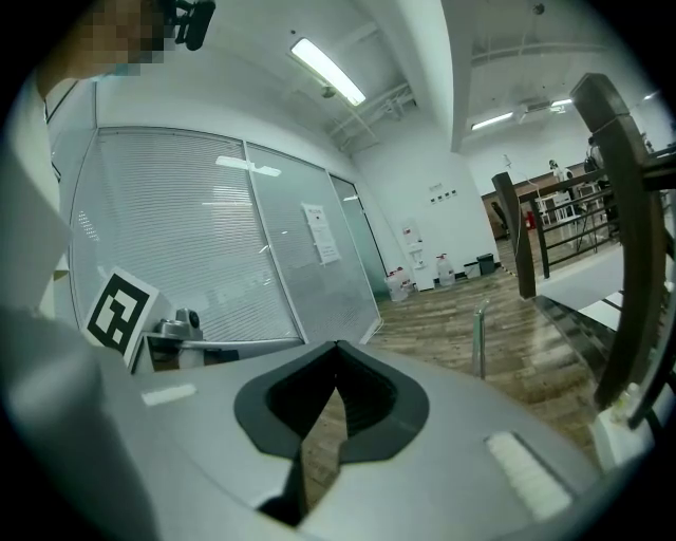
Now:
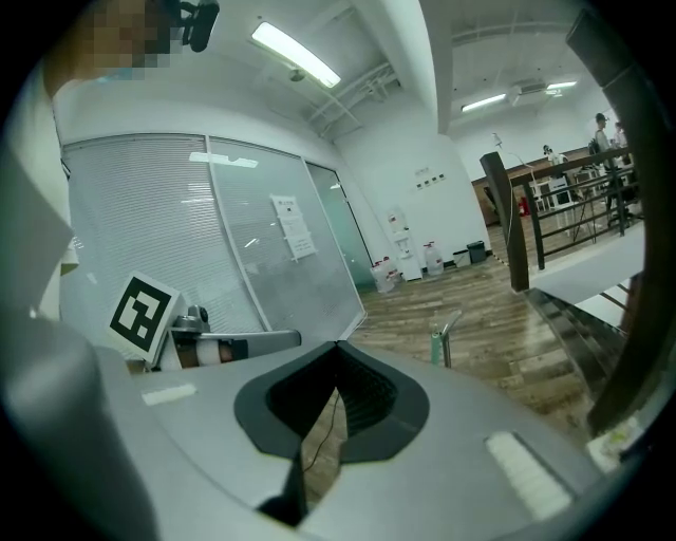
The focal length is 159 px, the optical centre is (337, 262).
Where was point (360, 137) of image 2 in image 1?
[377, 153]
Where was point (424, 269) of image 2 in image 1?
[436, 280]
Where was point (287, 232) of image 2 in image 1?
[317, 239]
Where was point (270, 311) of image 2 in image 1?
[301, 312]
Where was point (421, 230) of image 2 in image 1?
[434, 243]
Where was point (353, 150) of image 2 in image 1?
[370, 165]
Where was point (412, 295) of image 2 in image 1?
[426, 303]
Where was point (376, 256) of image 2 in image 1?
[390, 266]
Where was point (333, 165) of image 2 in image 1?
[352, 178]
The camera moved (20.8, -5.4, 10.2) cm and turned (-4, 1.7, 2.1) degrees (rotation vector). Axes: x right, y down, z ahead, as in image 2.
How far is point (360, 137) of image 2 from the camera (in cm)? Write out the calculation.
In image 1: (377, 153)
Lens distortion: too large to triangulate
Depth ≈ 257.2 cm
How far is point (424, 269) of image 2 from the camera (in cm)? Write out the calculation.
In image 1: (436, 280)
Lens distortion: too large to triangulate
Depth ≈ 266.5 cm
